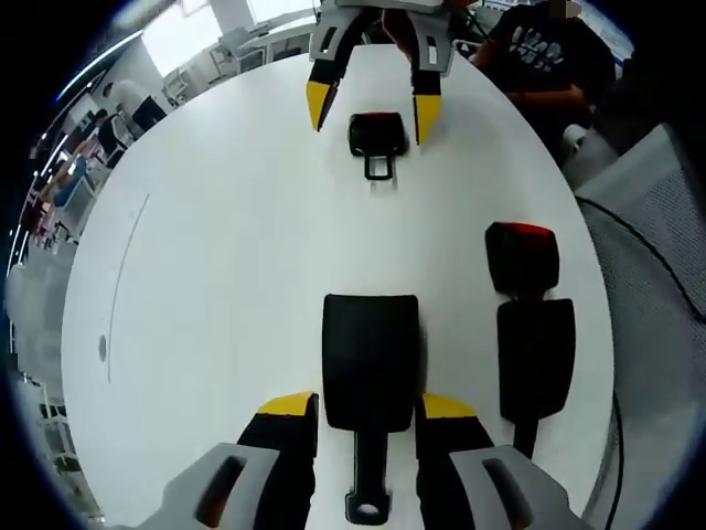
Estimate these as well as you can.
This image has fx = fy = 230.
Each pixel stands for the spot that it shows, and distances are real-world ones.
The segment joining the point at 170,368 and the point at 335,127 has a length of 29.6 centimetres.
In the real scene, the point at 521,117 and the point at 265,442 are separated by 40.8 centimetres, point to point.
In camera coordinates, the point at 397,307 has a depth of 11.4 centimetres.
